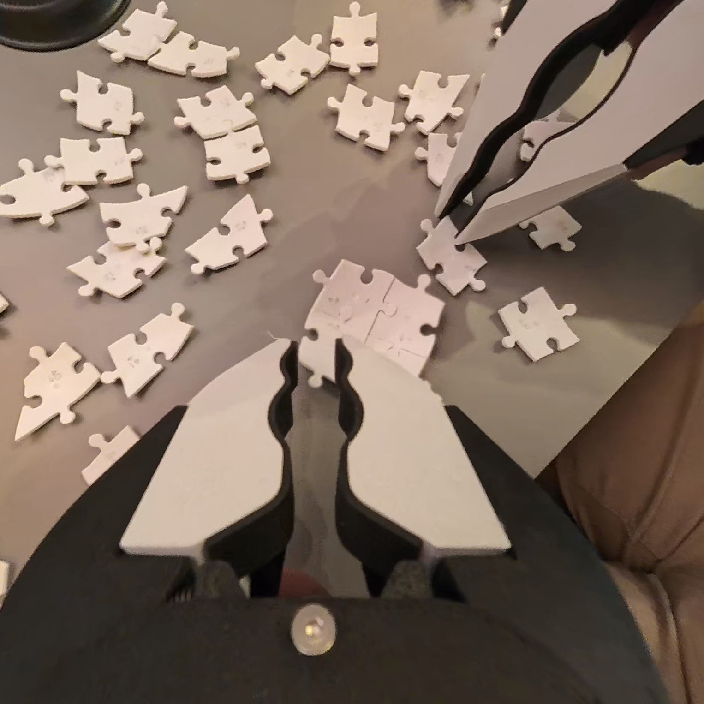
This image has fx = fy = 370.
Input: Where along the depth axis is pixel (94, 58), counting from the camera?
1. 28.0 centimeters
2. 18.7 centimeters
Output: 2
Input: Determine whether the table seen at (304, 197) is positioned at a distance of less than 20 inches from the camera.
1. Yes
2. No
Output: 1
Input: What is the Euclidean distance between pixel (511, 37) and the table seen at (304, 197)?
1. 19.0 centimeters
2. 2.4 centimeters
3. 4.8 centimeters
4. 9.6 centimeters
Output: 4
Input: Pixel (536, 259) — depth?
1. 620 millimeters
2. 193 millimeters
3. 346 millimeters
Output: 2
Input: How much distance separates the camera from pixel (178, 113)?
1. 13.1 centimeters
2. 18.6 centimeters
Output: 2
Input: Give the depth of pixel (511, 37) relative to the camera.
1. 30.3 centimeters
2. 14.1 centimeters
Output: 2
